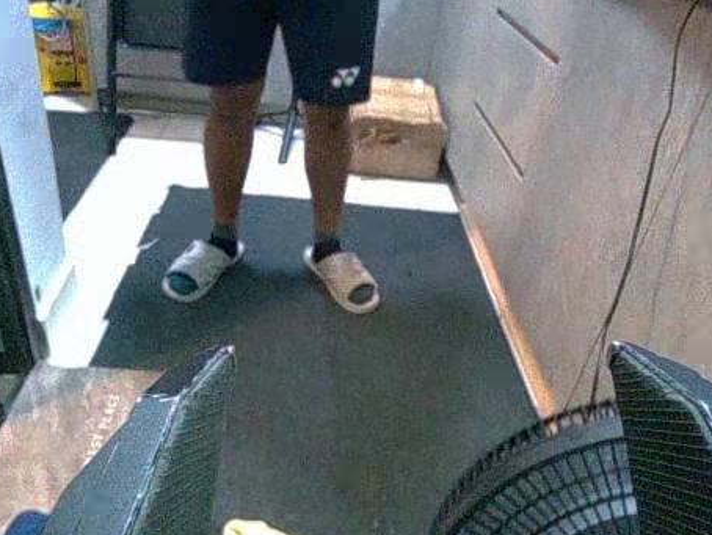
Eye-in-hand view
Less than 2600 millimetres from the camera: is that where the spot at pixel (79, 369) is? Answer yes or no.
Yes.
Which is the far one, the spot at pixel (587, 179) or the spot at pixel (490, 471)?
The spot at pixel (587, 179).
Could you work out the distance between the spot at pixel (281, 14) and the spot at pixel (490, 471) (mm)? No need to be exact. Say it as you would aloud.
Nine hundred thirty-two millimetres.
From where this photo was taken, how far away is the spot at pixel (504, 24) (mm)? No need to be exact. Say it as you would aloud.
One thousand five hundred sixty-six millimetres.
Could you estimate how far the spot at pixel (3, 303) is from the camera (mm)? No need to be exact. Say it as you would aloud.
One thousand forty-four millimetres.
How far away does the spot at pixel (706, 47) sit from the point where this was shot (mm)? No need to be exact. Say it as you would aloud.
Eight hundred twenty-eight millimetres.
What's the length of the vector from the spot at pixel (79, 369) to the spot at pixel (587, 179) (mm)? No need to be exact. Say it as you would aloud.
Nine hundred sixty-three millimetres.
